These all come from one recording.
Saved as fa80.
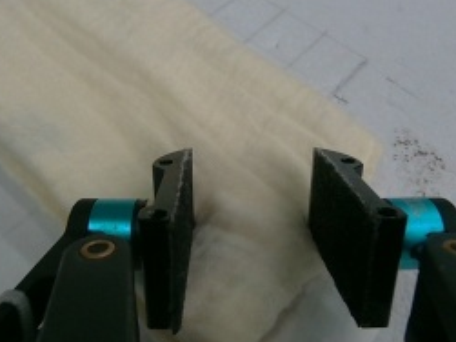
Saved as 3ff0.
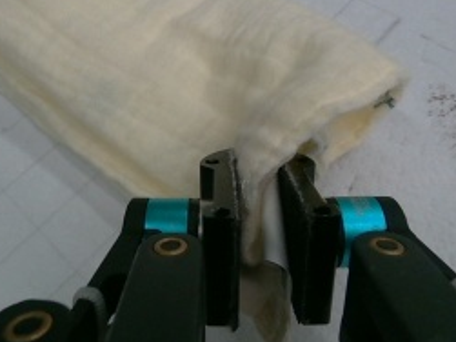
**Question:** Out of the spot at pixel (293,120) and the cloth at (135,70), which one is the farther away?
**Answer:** the cloth at (135,70)

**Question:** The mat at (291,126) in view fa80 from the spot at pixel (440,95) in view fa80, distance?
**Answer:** about 0.068 m

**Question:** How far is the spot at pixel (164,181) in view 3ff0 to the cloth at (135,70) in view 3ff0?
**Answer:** about 0.036 m

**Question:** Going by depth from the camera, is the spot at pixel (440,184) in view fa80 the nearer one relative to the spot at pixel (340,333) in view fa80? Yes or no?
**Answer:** no

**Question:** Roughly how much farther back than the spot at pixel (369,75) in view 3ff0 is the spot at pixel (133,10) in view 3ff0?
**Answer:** about 0.031 m

